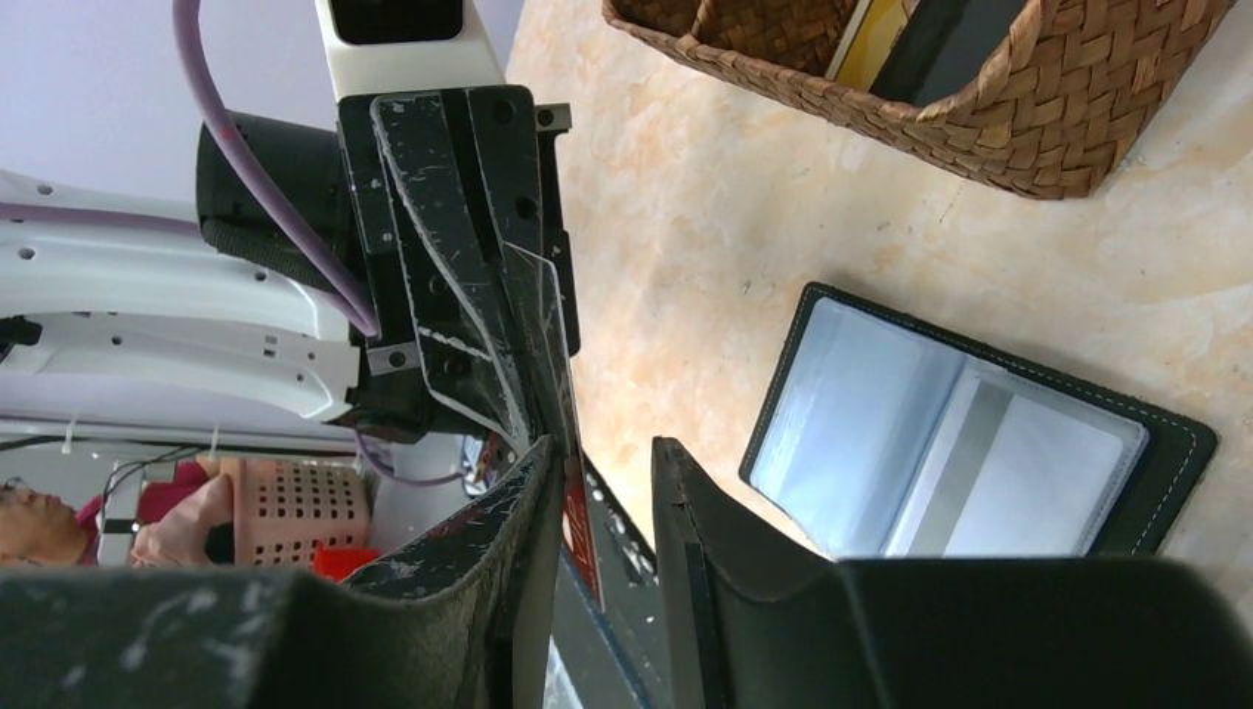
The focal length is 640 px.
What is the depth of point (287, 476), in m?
0.904
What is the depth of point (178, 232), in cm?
33.6
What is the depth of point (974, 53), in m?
0.242
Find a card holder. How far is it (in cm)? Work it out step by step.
Position in the image: (937, 449)
Endpoints: (766, 397), (1160, 543)
Size in the image = √((1160 − 766)² + (543 − 397)²) = 420 px
Actual size ≈ 15.5 cm
Depth = focal length × actual size ÷ size in the image = 640 × 15.5 ÷ 420 = 23.6 cm
